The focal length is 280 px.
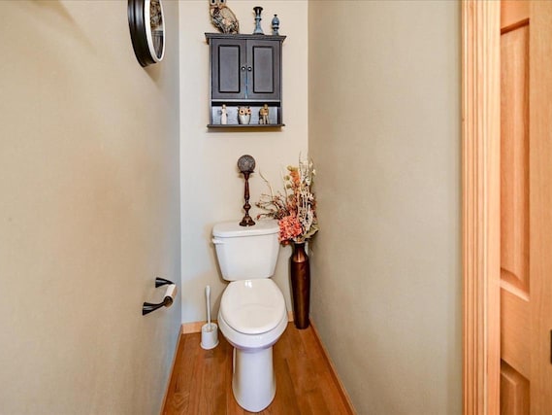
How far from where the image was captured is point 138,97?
1.07 m

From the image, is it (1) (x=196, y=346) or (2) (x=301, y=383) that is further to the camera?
(1) (x=196, y=346)

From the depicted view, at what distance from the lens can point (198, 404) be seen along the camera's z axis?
145 cm

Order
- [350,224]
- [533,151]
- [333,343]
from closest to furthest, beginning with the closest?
[533,151], [350,224], [333,343]

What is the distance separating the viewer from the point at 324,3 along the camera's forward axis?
1.66 meters

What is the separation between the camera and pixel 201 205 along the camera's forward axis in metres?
2.01

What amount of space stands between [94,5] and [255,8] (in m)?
1.47

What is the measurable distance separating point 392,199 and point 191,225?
4.79ft

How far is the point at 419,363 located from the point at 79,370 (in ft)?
3.09

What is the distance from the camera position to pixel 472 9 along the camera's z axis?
2.03ft

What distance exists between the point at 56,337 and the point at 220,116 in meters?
1.72

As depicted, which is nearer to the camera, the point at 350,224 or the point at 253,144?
the point at 350,224

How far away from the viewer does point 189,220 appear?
2.00 meters

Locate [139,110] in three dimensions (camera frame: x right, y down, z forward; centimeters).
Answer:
(-54, -38, 108)

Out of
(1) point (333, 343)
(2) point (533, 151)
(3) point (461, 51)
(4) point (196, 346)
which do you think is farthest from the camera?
(4) point (196, 346)

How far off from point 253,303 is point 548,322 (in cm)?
134

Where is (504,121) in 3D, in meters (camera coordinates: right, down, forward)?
(0.49, -0.19, 0.59)

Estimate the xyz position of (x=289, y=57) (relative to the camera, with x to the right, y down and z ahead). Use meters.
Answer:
(0.10, -1.10, 2.04)

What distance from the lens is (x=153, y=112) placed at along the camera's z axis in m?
1.28

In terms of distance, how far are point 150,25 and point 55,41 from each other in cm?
62

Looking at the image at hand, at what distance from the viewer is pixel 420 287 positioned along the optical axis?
0.86m

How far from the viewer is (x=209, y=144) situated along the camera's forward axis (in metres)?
1.99

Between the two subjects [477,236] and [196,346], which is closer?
[477,236]
